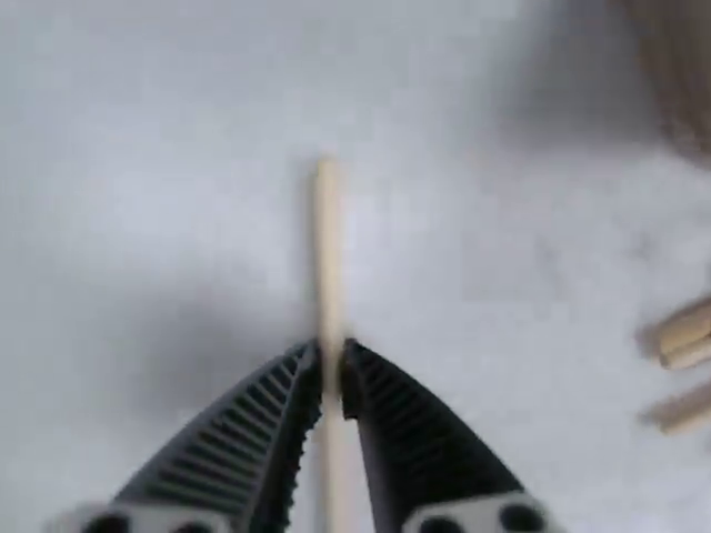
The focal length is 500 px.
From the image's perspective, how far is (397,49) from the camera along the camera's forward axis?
100 mm

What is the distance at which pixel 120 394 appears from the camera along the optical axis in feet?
0.431

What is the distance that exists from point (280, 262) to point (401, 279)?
0.029m

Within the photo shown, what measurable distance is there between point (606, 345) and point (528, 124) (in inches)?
2.29

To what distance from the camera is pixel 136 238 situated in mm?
116

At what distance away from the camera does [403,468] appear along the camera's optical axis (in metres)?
0.091

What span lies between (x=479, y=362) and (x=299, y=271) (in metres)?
0.050

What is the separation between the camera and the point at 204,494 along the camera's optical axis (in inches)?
3.26

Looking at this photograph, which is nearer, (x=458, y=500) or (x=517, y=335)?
(x=458, y=500)

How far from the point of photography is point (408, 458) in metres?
0.093

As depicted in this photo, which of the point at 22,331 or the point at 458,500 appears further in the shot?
the point at 22,331

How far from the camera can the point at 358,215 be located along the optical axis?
0.113m

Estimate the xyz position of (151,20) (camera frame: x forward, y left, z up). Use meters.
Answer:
(0.099, 0.040, 0.049)

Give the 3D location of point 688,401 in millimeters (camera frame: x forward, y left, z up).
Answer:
(129, -85, -34)

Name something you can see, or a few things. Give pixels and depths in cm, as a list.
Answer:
- white desk (134,167): 11.0 cm

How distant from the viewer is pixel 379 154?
108mm

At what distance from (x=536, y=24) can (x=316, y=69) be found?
44 millimetres
